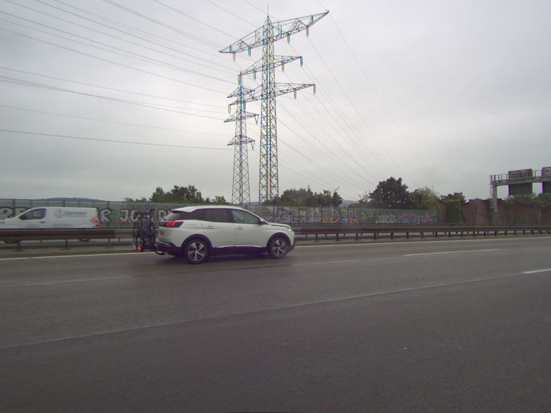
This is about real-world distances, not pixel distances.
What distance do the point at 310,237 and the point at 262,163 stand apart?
49.3 metres

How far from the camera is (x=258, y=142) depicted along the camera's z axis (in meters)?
66.4

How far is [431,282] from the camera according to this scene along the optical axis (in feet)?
24.5

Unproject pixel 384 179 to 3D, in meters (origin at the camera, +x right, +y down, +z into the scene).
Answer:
(18.12, -4.31, 57.13)

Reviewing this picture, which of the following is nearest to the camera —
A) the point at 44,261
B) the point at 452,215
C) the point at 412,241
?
the point at 44,261

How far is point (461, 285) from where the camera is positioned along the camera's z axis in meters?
7.19

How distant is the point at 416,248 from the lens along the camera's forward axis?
1414 cm

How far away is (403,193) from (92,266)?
54094 mm

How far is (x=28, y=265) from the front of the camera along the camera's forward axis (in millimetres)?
8326

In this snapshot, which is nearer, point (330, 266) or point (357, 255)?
point (330, 266)

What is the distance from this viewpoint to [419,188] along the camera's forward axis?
62.8m

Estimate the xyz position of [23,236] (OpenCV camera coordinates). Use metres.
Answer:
(-7.94, 0.91, 10.39)

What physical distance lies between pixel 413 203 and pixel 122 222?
53.8 metres

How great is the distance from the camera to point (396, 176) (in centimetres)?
5669

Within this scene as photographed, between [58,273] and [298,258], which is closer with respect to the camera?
[58,273]

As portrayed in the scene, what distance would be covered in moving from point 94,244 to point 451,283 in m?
8.16

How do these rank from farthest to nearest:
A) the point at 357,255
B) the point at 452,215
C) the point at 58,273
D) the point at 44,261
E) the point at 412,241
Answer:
the point at 452,215, the point at 412,241, the point at 357,255, the point at 44,261, the point at 58,273

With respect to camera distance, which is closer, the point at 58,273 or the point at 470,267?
the point at 58,273

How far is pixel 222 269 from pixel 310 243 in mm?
7514

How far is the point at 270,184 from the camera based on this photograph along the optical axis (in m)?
67.7

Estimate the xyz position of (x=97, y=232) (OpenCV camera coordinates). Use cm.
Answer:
(-429, 61, 798)

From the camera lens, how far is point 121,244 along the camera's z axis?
8.28m

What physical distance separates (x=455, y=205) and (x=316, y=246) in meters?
50.2
